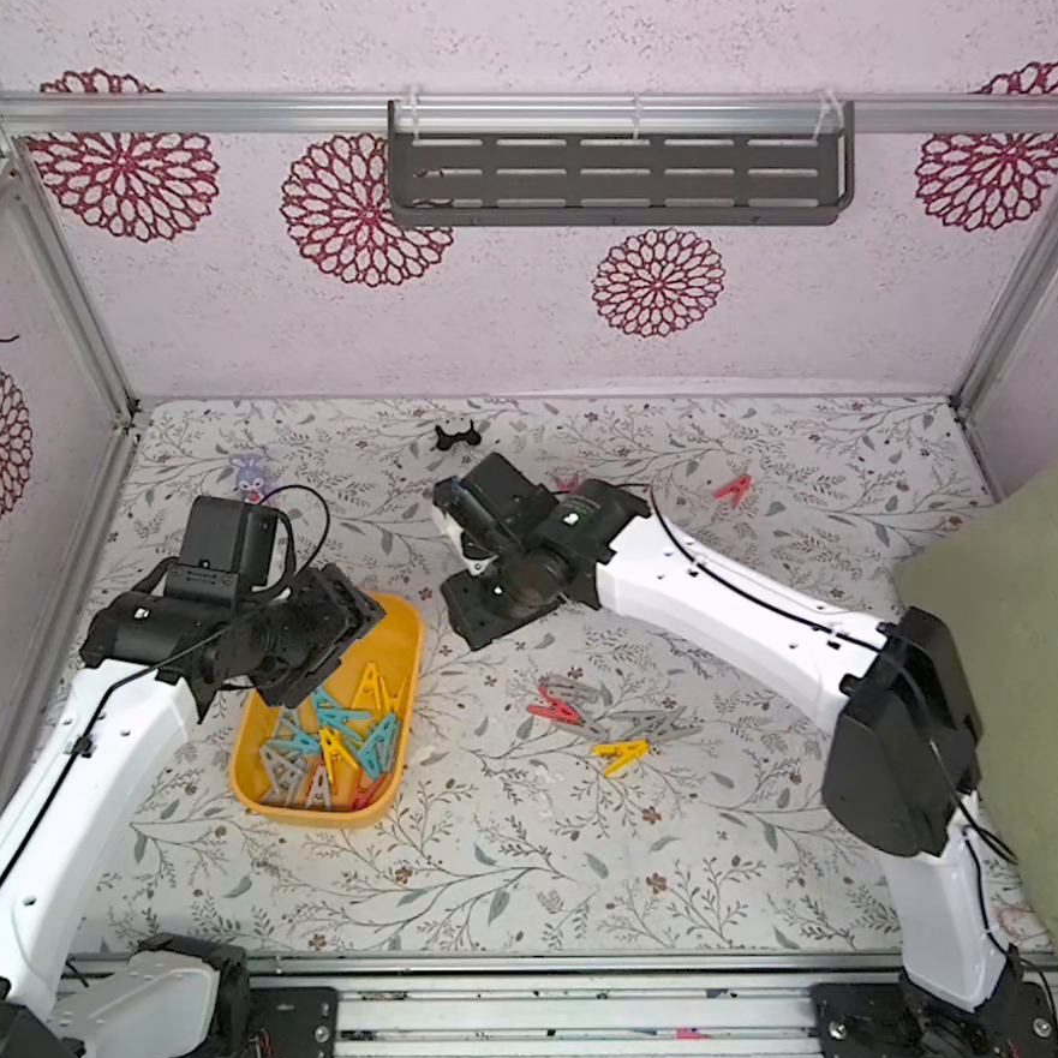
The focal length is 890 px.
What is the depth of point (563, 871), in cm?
84.7
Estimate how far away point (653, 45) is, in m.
0.92
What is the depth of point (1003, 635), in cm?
84.5
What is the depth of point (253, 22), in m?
0.89
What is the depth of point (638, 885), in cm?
83.6
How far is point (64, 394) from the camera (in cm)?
114.0
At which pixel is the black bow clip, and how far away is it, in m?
(472, 436), 1.199 m
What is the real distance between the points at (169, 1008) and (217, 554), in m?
0.30
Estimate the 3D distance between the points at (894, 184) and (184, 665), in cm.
94.9
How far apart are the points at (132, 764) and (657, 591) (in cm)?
32.9
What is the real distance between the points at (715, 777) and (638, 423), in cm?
49.5
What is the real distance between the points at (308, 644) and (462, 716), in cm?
30.4
